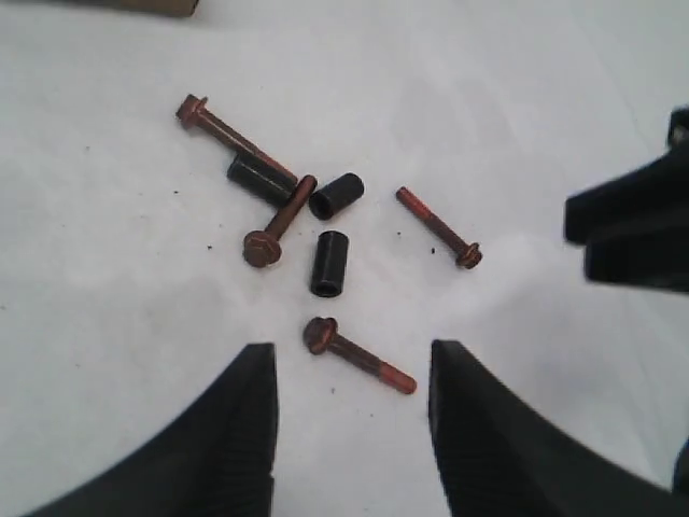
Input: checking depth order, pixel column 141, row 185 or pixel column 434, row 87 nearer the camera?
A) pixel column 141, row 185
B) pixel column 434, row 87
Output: A)
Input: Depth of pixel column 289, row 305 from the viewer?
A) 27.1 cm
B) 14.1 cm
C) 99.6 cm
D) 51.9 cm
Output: A)
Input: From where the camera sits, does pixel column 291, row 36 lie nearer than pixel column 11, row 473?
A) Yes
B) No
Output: B)
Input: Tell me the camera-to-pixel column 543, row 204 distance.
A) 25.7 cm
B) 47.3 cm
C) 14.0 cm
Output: B)
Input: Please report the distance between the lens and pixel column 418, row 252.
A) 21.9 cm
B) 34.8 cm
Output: B)
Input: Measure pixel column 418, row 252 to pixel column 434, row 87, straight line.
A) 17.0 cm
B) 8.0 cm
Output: A)
